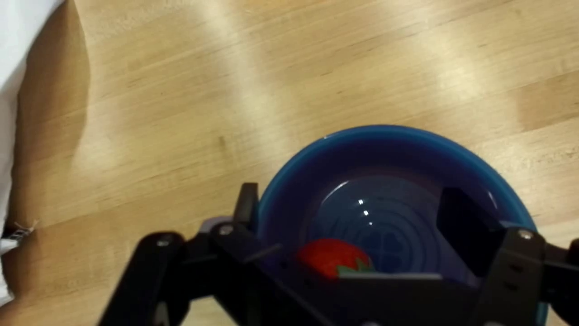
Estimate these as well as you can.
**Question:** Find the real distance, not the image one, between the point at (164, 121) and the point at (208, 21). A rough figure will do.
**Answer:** 0.08 metres

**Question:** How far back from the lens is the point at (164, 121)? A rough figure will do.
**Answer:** 0.24 metres

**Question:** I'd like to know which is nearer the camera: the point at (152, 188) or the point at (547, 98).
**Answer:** The point at (547, 98)

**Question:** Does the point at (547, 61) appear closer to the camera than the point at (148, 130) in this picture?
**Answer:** Yes

